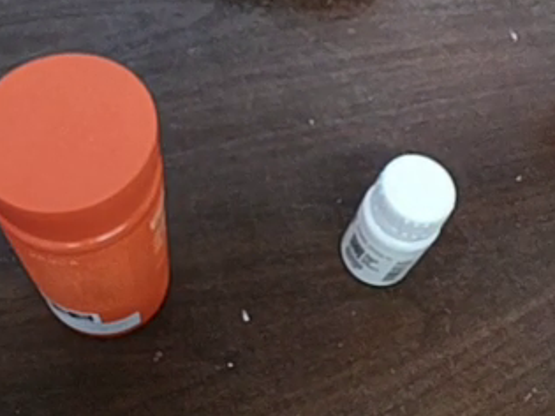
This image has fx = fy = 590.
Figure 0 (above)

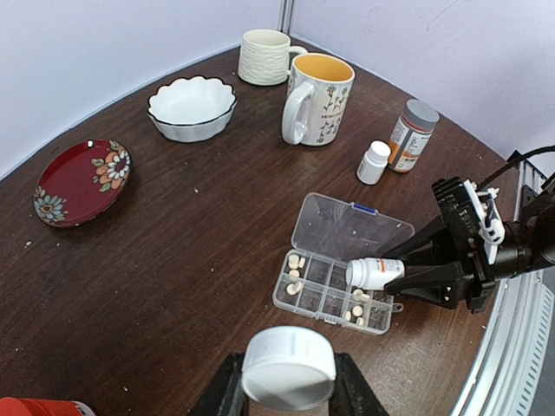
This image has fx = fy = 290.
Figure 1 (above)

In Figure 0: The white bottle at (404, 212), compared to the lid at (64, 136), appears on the right side in the image.
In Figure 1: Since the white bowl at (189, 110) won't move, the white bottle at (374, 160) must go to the left in the image to meet it.
